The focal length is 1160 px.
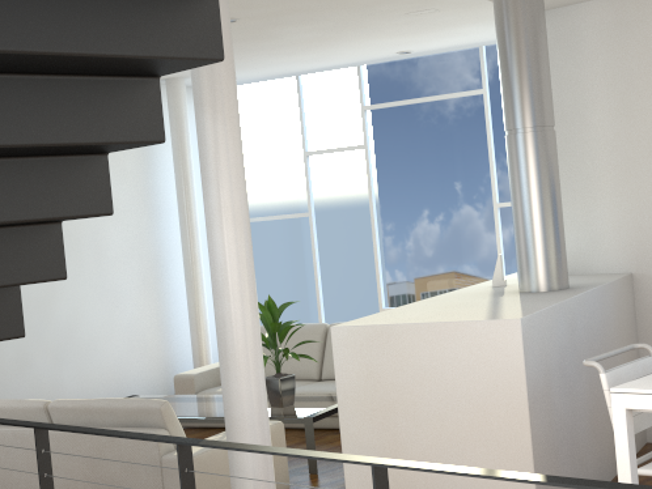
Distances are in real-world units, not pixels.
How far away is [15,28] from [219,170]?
151cm

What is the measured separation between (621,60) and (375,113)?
3.60m

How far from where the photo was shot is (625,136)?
5.73 m

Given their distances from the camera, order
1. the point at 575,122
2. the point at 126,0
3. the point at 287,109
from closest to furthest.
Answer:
1. the point at 126,0
2. the point at 575,122
3. the point at 287,109

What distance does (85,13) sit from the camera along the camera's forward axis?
8.04 feet

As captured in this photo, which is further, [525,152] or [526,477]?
[525,152]

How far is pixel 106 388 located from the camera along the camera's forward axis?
8.15 meters

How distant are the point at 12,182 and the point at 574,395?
263 centimetres

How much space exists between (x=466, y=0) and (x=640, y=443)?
8.67 ft

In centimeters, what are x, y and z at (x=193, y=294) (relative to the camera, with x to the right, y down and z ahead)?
(-101, 38, 876)

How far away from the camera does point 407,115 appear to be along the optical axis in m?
9.03

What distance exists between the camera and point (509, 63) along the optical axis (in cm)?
512

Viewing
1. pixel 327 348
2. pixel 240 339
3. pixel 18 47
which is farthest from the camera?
pixel 327 348

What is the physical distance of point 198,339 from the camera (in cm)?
877

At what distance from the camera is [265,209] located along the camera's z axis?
379 inches

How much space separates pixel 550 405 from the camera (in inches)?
172

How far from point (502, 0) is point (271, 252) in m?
4.81

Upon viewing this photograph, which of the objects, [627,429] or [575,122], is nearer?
[627,429]

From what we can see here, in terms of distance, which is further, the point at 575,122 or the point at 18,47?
the point at 575,122

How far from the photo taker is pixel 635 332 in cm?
573

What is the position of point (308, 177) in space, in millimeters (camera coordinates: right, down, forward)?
(-145, -546, 9405)

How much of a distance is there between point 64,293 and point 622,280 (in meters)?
3.91

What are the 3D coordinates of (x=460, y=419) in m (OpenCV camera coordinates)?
(0.49, 0.63, 4.23)
